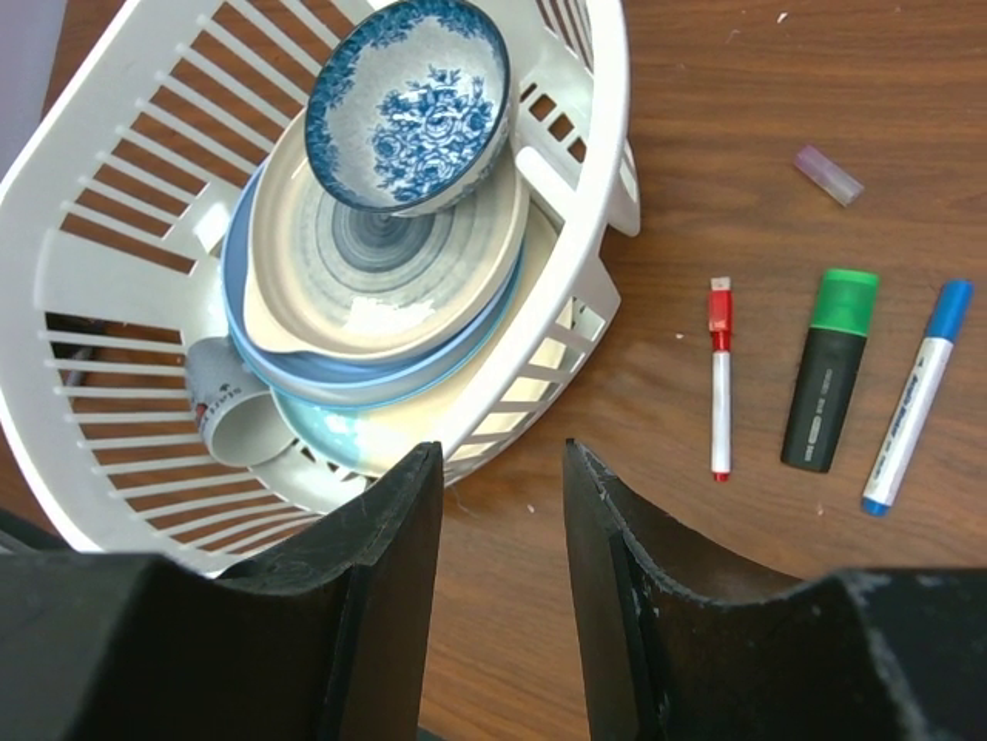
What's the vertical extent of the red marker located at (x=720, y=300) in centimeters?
1.6

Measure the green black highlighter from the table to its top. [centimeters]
1.7

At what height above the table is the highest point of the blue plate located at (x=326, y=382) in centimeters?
9.7

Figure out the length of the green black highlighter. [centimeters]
10.4

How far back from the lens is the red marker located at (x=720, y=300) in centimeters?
33.5

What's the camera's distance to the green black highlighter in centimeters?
30.8

